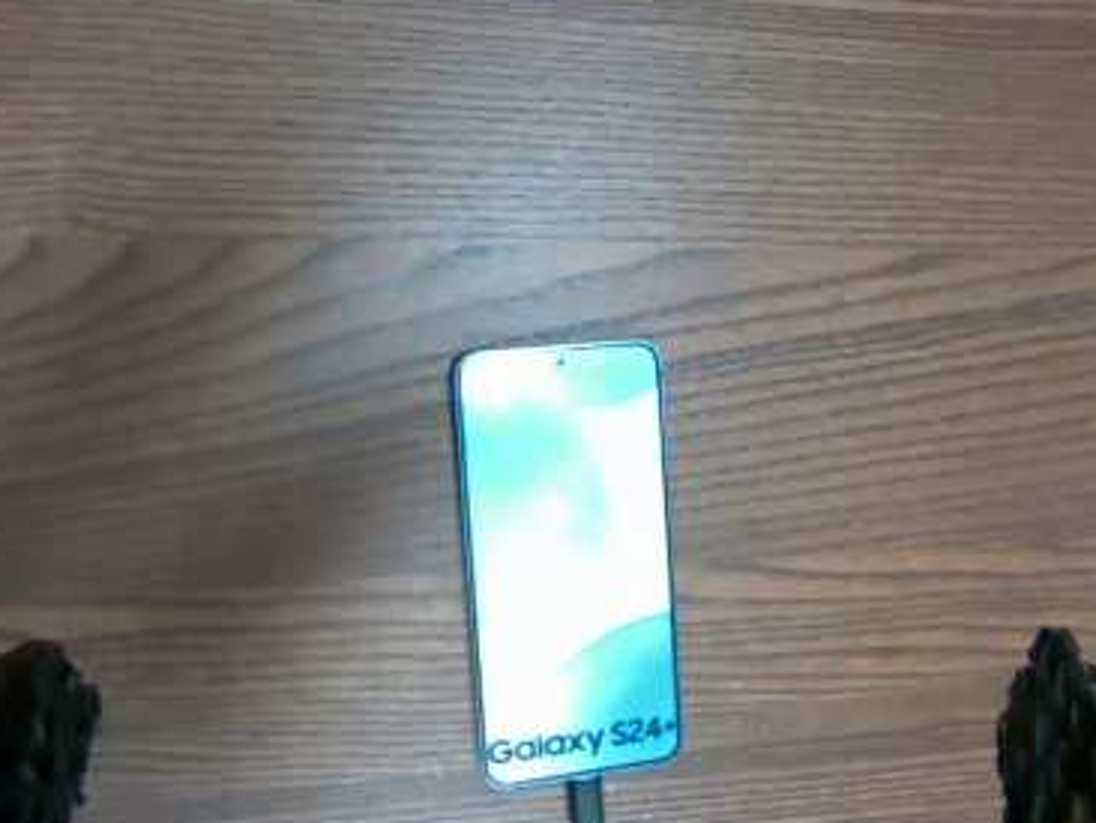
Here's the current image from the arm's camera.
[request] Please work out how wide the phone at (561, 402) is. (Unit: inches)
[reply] 2.9 inches.
